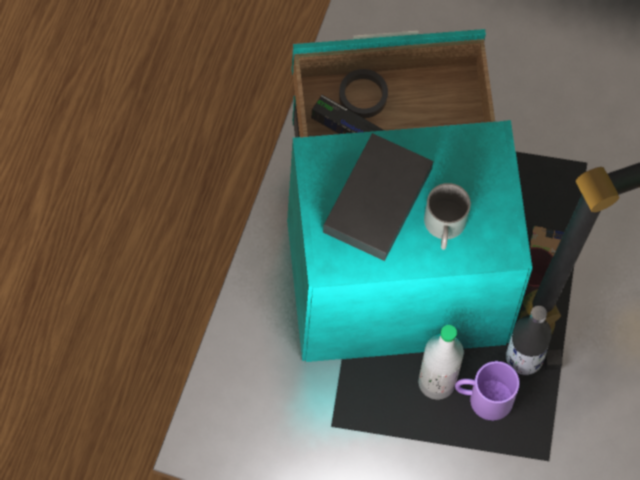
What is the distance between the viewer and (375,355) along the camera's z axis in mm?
5600

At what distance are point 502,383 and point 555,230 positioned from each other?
0.349 meters

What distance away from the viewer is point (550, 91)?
583.9 cm

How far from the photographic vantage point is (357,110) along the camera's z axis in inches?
214.72

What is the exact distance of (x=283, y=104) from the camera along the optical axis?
661.7 centimetres

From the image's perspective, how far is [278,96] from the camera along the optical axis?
6624 mm

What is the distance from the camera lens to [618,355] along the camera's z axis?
18.456 ft

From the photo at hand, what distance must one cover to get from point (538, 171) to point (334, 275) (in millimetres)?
742

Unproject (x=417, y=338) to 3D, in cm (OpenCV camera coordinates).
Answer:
(19.7, 19.9, 552.8)

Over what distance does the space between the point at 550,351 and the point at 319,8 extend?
145.8 centimetres

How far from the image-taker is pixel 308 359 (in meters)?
5.579

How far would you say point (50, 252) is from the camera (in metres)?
6.455

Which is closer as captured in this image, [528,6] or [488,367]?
[488,367]

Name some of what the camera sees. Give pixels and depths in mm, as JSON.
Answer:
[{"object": "box", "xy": [378, 197], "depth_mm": 5219}]

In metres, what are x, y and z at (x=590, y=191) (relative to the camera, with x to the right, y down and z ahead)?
(0.491, -0.088, 4.973)

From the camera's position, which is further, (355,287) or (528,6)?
(528,6)

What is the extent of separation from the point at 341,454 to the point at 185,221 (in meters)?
1.140

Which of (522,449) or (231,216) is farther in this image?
(231,216)
